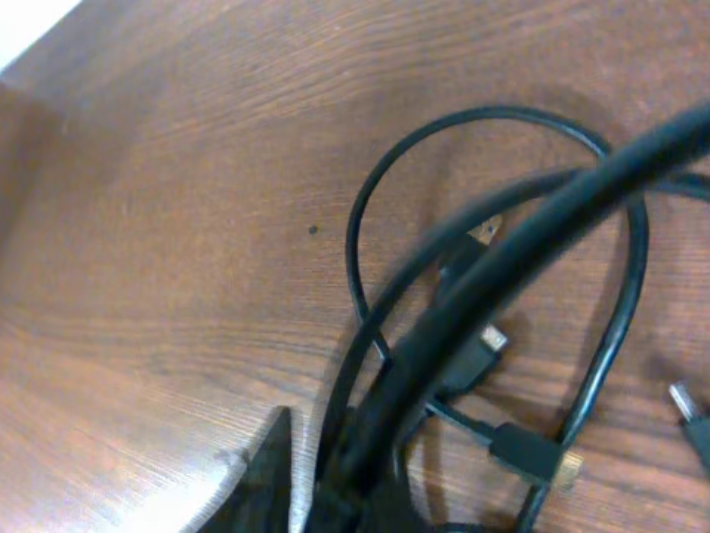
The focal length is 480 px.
From this vantage point, how far off is point (x=290, y=28) (centimetres)? Roughly is fine. -> 31
From this vantage point, how far off is point (x=127, y=290) (centimetres)? Roughly is fine. -> 37
From this vantage point, how far off is point (x=154, y=199) (centimetres)? Roughly is fine. -> 37
From this vantage point, how far off is point (x=312, y=441) (centimetres)? Roughly is fine. -> 24
